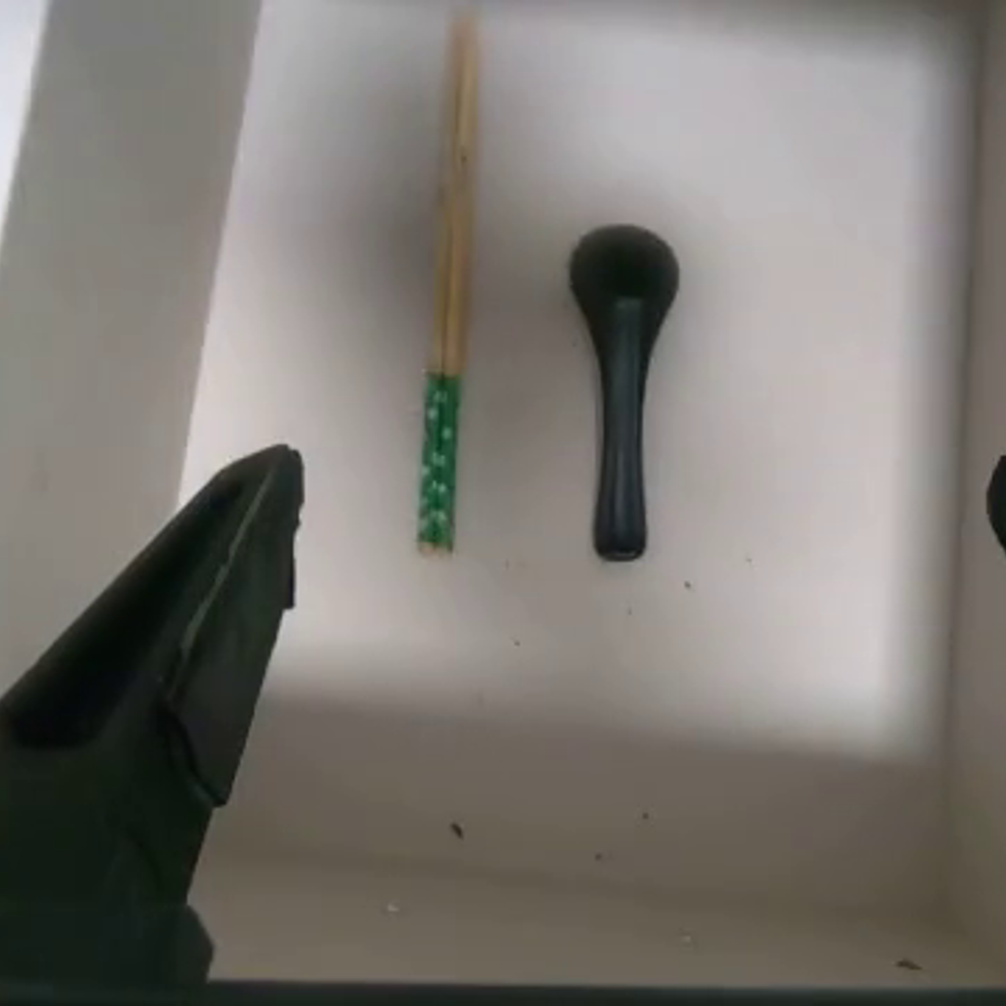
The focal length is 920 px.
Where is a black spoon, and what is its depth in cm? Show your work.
Location: (624, 261)
Endpoints: (624, 227), (624, 560)
Size in pixels = 560 - 227 = 333 px
Real size ≈ 14.3 cm
Depth = focal length × real size / size in pixels = 920 × 14.3 / 333 = 39.5 cm
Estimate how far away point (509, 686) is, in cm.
38.6
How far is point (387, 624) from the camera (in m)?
0.389
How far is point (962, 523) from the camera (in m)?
0.376
